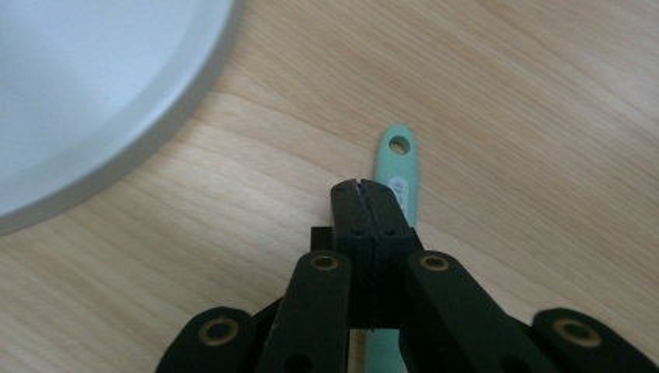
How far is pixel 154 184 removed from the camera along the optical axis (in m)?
0.11

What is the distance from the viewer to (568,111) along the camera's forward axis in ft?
0.45

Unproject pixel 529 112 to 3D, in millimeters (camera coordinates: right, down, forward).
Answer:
(80, -29, 134)

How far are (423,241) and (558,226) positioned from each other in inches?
2.03

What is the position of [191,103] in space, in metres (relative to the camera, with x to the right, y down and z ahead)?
(-0.048, -0.029, 0.119)

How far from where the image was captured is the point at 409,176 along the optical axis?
111mm

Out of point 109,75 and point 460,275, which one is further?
point 109,75

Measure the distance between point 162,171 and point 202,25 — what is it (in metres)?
0.05

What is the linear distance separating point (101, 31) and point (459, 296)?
0.14 metres

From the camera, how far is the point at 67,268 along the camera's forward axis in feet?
0.34

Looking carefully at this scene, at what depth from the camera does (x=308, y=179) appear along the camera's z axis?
0.391ft

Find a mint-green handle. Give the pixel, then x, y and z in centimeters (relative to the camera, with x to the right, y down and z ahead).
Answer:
(397, 176), at (2.0, -0.3, 10.2)

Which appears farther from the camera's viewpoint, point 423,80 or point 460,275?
point 423,80

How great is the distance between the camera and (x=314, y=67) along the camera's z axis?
0.13 meters

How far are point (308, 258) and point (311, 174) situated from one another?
0.169ft

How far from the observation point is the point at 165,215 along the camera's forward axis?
112mm

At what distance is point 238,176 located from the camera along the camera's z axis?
0.386 feet

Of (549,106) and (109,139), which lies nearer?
(109,139)
